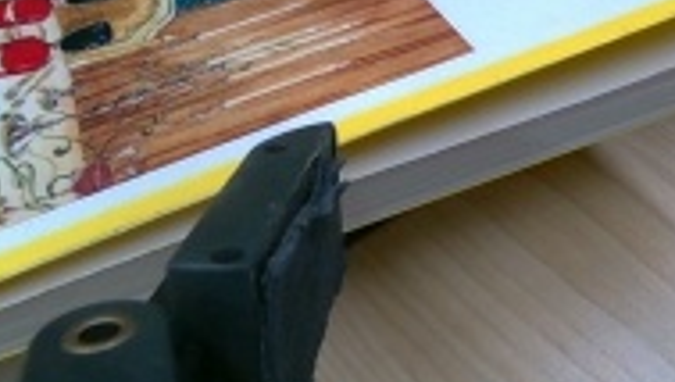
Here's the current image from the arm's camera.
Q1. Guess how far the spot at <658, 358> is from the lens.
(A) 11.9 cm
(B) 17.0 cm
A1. (B) 17.0 cm

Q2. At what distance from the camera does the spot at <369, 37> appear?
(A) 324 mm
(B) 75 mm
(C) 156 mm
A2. (C) 156 mm

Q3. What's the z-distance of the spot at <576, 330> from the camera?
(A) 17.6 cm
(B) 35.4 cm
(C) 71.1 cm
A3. (A) 17.6 cm

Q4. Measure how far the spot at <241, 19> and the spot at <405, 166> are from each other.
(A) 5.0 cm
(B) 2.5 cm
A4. (A) 5.0 cm

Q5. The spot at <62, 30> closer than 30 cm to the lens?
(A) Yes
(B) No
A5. (A) Yes

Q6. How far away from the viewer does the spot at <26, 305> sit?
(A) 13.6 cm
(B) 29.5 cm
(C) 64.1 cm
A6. (A) 13.6 cm

